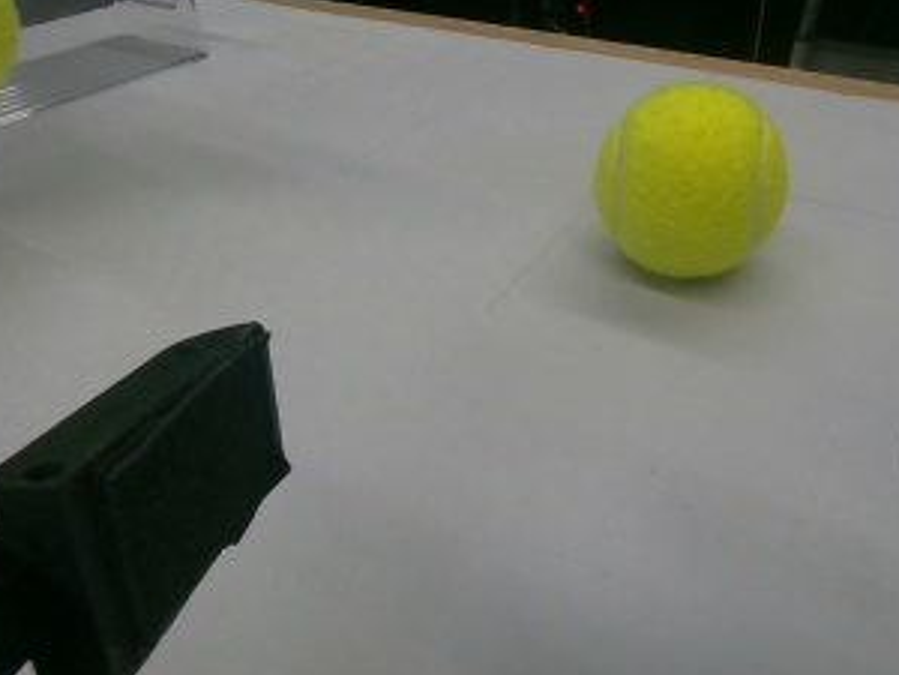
The true width of the tennis ball at pixel (690, 169) is 6.0 centimetres.
